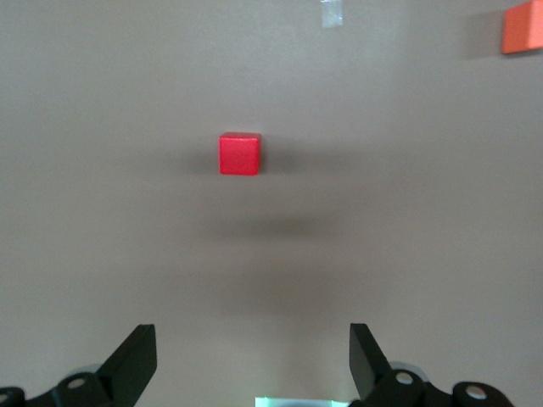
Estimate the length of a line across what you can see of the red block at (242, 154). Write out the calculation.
Physical size ~ 5.3 cm
Opposite edges: (218, 154), (260, 154)
Size in the image = 260 - 218 = 42 px
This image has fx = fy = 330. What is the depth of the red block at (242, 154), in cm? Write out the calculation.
Depth = focal length * physical size / size in the image = 330 * 5.3 / 42 = 41.6 cm
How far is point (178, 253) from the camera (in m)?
0.52
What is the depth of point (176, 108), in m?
0.44
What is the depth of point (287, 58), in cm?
41.7
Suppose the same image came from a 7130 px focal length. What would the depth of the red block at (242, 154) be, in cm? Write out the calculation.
Depth = focal length * physical size / size in the image = 7130 * 5.3 / 42 = 899.7 cm
